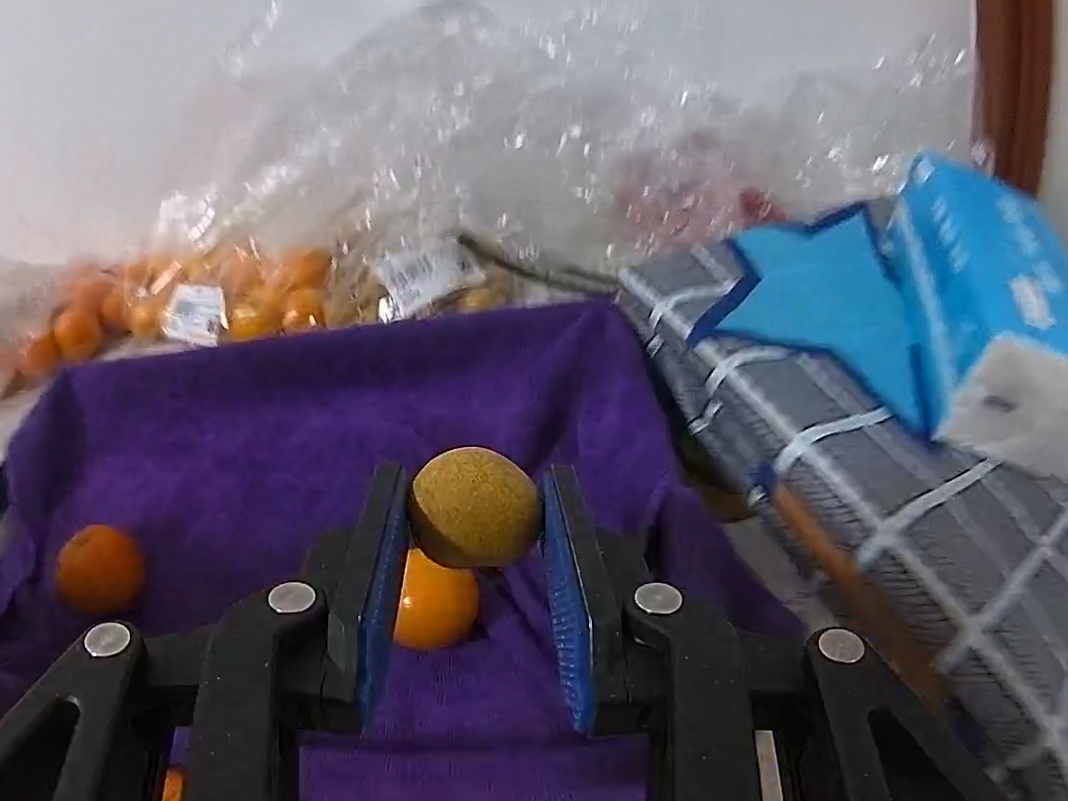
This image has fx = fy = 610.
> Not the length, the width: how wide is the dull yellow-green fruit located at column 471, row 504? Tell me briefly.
I'd put it at 2.4 centimeters.
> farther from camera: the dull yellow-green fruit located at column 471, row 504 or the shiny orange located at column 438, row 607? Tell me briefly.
I'd go with the shiny orange.
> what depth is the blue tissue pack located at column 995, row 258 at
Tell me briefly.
It's roughly 17.4 centimeters from the lens.
